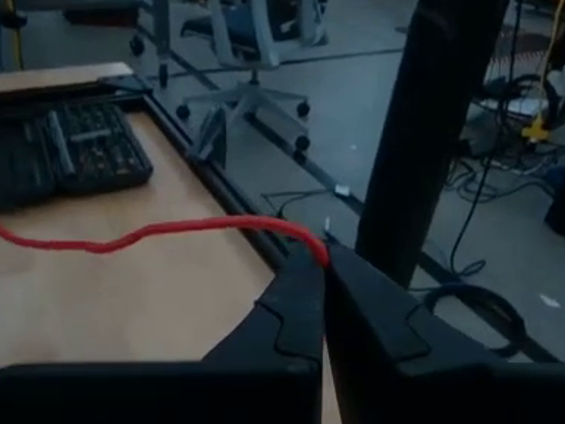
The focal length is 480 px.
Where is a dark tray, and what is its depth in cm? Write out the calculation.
Location: (101, 163)
Opposite edges: (52, 153), (136, 138)
Size in pixels = sqrt((136 - 52)**2 + (153 - 138)**2) = 85 px
Physical size ~ 8.7 cm
Distance from the camera = focal length * physical size / size in pixels = 480 * 8.7 / 85 = 49.1 cm
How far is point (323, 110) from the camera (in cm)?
261.8
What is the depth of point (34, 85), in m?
0.62
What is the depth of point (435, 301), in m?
1.48
